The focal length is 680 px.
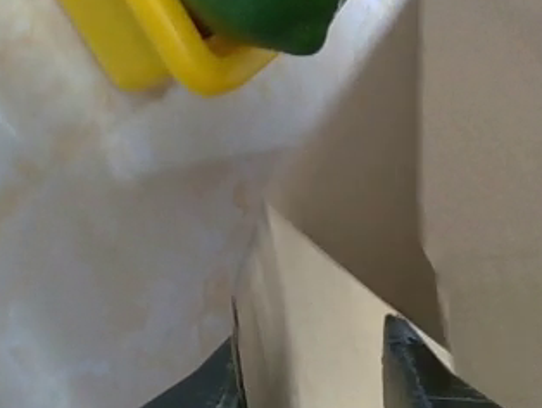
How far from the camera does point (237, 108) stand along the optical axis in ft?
1.09

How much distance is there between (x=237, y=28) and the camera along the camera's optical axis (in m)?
0.22

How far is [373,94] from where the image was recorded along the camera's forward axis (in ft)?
0.53

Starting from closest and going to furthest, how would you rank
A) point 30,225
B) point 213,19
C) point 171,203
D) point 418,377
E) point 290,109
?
point 418,377 → point 213,19 → point 30,225 → point 171,203 → point 290,109

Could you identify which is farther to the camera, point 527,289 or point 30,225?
point 30,225

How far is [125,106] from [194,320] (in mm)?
94

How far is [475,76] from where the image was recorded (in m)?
0.15

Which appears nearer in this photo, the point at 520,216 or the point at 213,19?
the point at 520,216

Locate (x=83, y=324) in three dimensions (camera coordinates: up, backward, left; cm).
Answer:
(-4.5, -25.4, 6.9)

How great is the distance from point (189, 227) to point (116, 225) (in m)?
0.04

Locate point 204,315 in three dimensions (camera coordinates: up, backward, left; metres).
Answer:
(-0.049, -0.295, 0.029)

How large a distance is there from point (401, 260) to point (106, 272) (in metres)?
0.15

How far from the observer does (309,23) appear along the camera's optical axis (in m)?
0.22

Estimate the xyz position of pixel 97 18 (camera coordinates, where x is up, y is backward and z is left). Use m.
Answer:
(0.068, -0.259, 0.064)

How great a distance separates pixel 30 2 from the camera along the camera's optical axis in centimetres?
26.4

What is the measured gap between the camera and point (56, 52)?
268 mm

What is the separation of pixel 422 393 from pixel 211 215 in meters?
0.22

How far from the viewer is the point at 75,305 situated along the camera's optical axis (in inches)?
9.98

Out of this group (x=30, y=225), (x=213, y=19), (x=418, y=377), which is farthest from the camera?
(x=30, y=225)

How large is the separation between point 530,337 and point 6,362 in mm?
174

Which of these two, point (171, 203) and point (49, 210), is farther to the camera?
point (171, 203)

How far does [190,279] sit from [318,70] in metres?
0.15

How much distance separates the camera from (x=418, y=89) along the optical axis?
0.513 feet
